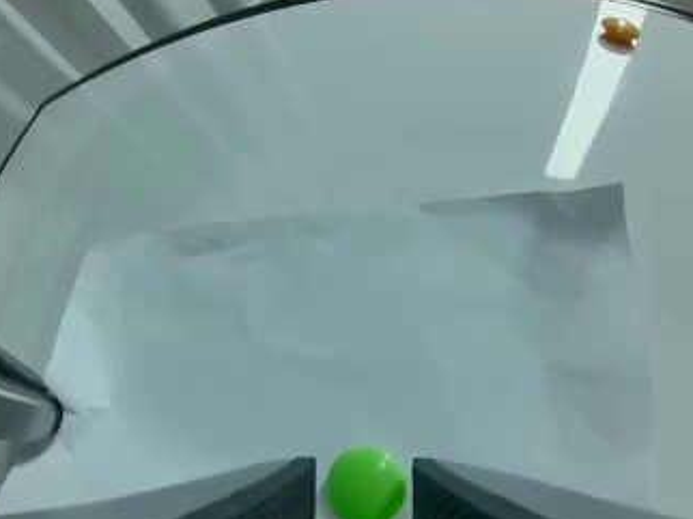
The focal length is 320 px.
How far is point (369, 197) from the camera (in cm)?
15.9
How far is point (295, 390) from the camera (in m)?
0.134
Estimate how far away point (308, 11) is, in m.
0.250
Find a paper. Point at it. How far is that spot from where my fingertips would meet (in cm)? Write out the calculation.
Where the fingertips would meet: pixel (335, 445), depth ≈ 10.7 cm
Paper: pixel (472, 330), depth ≈ 12.6 cm
Forward = object depth - fingertip depth = 12.6 - 10.7 = 1.9 cm
Right of the fingertips ≈ 5.4 cm
Down from the fingertips ≈ -3.8 cm
Total distance = √(forward² + right² + down²) = √(1.9² + 5.4² + (-3.8)²) = 6.9 cm
